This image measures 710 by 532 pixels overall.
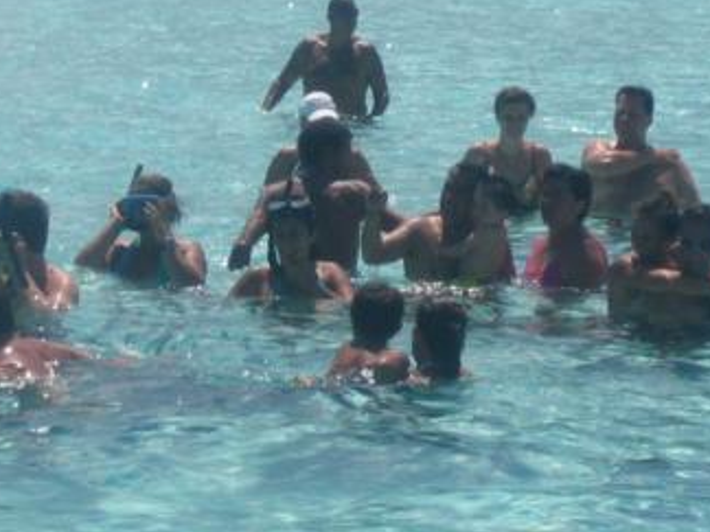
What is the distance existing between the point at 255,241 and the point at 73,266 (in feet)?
3.92

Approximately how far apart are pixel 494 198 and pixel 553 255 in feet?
1.59

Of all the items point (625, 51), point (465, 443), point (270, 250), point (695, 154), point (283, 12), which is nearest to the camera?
point (465, 443)

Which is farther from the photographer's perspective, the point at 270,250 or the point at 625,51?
the point at 625,51

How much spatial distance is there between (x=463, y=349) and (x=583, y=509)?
6.60 ft

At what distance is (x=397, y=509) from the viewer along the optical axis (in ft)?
26.3

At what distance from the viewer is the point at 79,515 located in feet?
26.2

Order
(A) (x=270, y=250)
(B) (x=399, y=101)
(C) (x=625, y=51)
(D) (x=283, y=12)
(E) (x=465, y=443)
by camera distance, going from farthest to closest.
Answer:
(D) (x=283, y=12), (C) (x=625, y=51), (B) (x=399, y=101), (A) (x=270, y=250), (E) (x=465, y=443)

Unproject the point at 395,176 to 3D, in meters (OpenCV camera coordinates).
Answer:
(0.31, -0.69, 16.60)

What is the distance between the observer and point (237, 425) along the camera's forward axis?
9045 mm

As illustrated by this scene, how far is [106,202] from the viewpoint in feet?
50.7

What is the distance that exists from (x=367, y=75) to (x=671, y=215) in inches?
302

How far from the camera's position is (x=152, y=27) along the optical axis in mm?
29094

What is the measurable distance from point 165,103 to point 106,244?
371 inches

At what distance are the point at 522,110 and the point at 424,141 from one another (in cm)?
568

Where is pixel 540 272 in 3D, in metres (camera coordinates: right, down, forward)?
(0.96, 0.03, 11.12)

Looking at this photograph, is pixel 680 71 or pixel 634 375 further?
pixel 680 71

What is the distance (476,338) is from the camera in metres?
10.3

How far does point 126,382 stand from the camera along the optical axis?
959cm

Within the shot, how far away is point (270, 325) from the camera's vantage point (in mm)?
10560

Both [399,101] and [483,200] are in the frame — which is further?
[399,101]

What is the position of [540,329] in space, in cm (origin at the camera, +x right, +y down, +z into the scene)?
(90, 31, 1048)

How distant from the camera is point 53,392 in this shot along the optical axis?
30.5 ft
